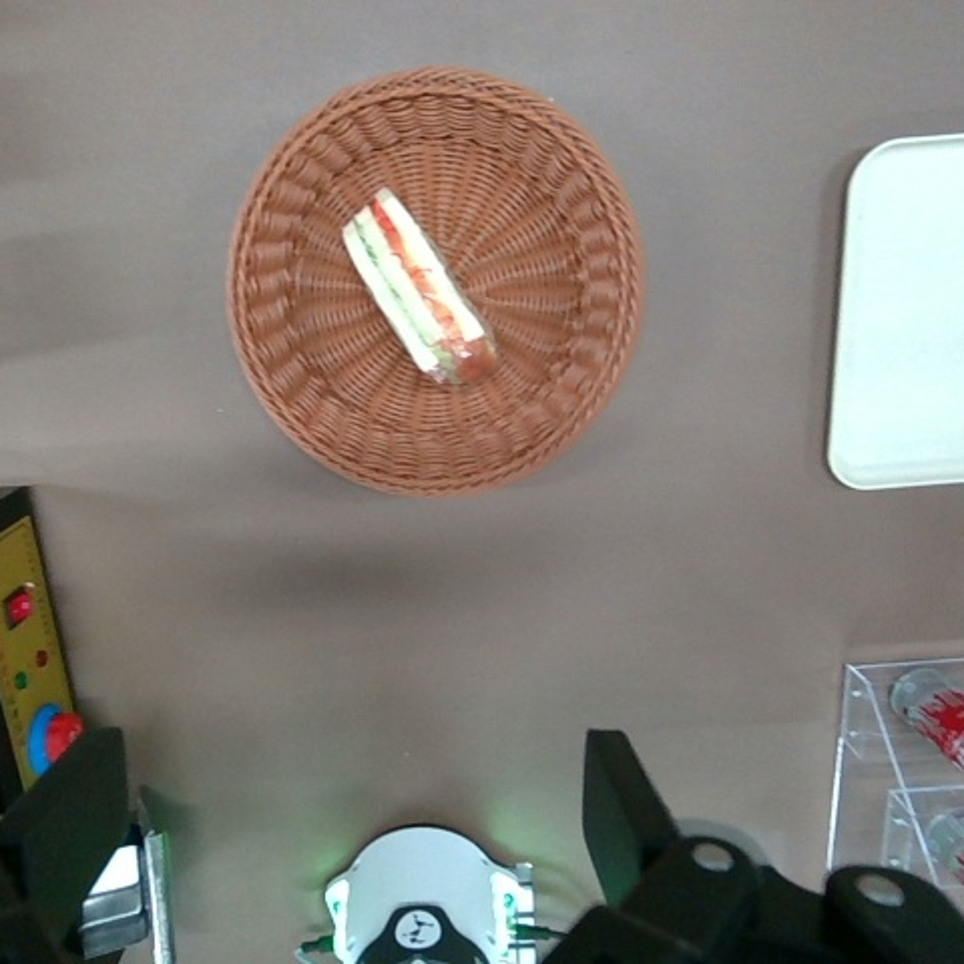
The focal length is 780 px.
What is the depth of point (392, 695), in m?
0.702
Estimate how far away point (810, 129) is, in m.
0.562
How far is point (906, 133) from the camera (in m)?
0.562
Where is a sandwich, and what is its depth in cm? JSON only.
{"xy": [418, 288], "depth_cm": 52.1}
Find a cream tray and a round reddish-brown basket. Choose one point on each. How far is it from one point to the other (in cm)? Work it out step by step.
Cream tray: pixel (954, 302), depth ≈ 59.6 cm
Round reddish-brown basket: pixel (294, 362), depth ≈ 59.1 cm
Gap in the image plane ≈ 51.0 cm
Depth gap = 59.6 - 59.1 = 0.5 cm
Distance = sqrt(gap in the image plane^2 + depth gap^2) = sqrt(51.0^2 + 0.5^2) = 51.0 cm
